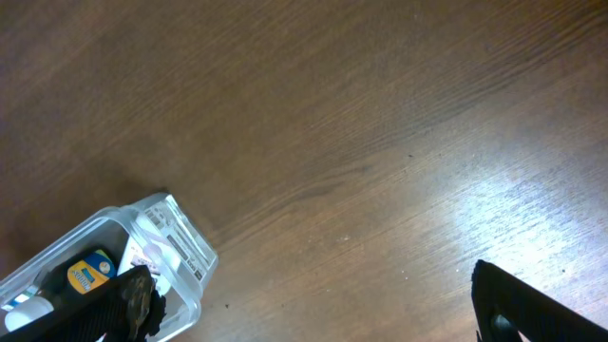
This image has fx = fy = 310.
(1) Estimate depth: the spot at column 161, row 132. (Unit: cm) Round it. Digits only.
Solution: 35
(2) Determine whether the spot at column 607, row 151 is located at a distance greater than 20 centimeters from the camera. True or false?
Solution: True
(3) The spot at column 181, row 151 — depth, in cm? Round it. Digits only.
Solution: 35
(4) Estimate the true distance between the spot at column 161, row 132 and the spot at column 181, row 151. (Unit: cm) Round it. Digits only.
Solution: 3
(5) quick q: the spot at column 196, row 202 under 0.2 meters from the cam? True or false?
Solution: False
